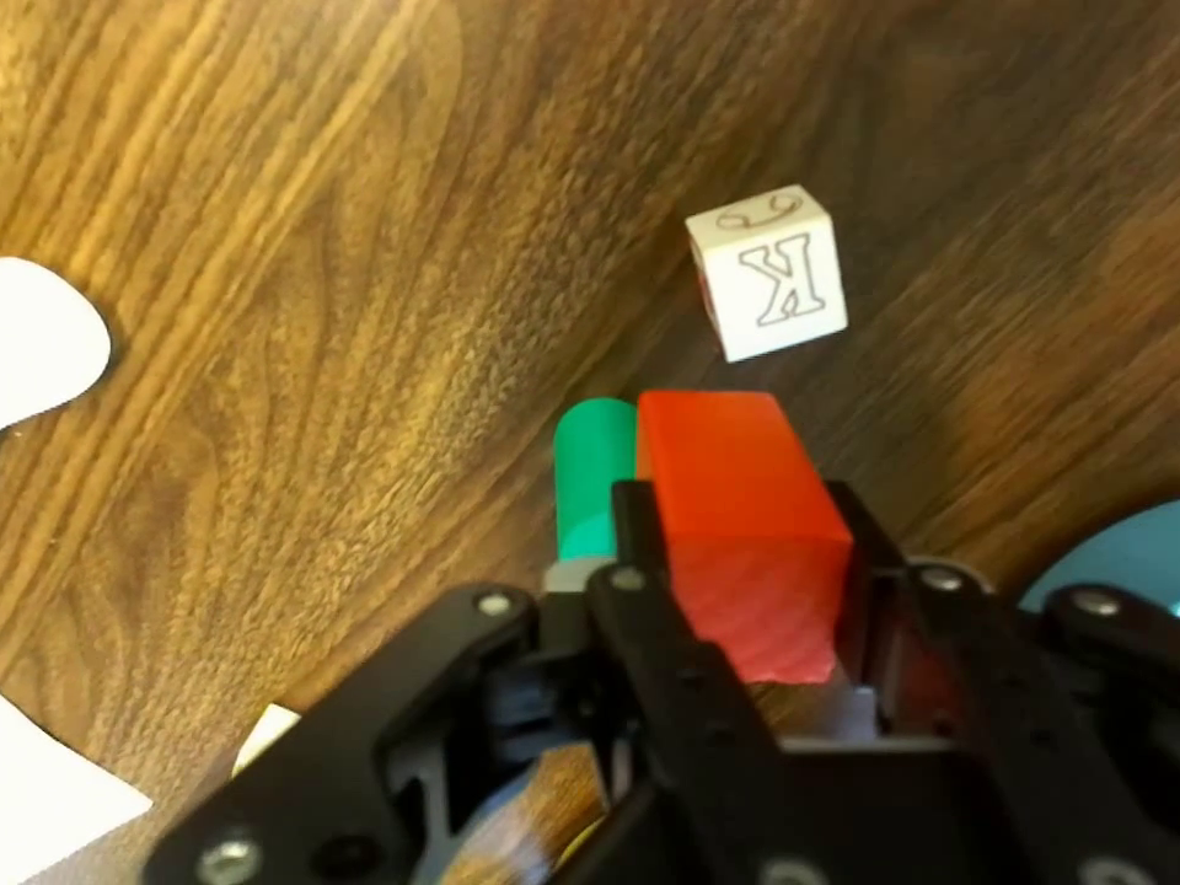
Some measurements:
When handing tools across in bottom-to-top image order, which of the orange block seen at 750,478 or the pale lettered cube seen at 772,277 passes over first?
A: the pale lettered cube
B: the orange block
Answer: B: the orange block
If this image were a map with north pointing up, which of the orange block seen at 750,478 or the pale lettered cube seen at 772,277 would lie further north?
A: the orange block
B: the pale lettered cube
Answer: B: the pale lettered cube
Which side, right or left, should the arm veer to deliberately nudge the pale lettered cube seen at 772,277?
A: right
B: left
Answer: A: right
